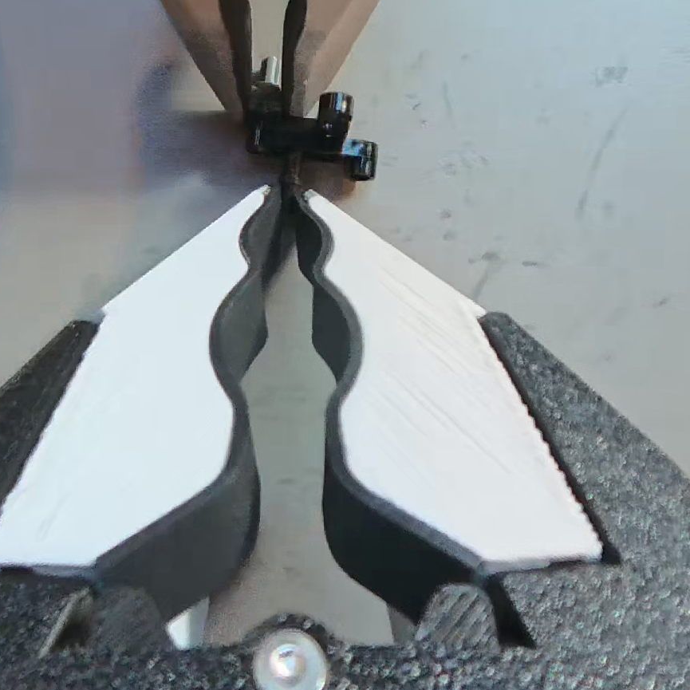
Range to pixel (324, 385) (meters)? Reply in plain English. Pixel (324, 385) has a depth from the camera of 0.154 meters.
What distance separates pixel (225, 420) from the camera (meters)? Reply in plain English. The distance between the camera and pixel (225, 420) comes out to 0.079 meters.
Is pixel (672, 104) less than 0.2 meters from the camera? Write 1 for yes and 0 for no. 1
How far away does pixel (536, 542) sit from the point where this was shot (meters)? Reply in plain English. Along the camera's viewing axis, pixel (536, 542) is 0.071 meters out.
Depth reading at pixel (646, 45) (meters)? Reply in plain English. In camera coordinates, pixel (646, 45) has a depth of 0.156 meters.
